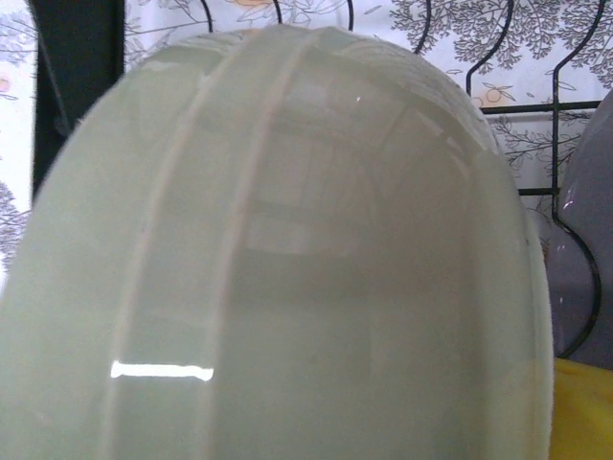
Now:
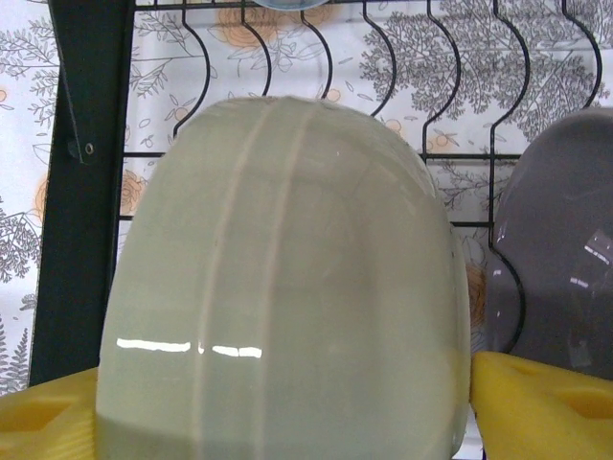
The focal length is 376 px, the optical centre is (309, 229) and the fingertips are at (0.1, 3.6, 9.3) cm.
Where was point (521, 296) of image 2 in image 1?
[595, 276]
